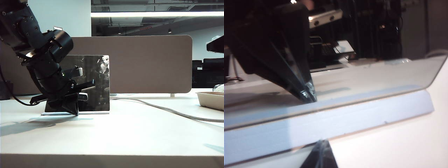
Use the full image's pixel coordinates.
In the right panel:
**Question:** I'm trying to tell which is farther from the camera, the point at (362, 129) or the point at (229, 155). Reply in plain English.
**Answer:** The point at (362, 129), I'd say.

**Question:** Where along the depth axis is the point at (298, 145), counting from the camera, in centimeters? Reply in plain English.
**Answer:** The depth is 10.4cm.

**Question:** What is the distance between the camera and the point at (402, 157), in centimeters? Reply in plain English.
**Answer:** About 12.1cm.

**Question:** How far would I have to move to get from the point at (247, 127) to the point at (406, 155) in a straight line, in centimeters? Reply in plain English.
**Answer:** That's roughly 11.6cm.

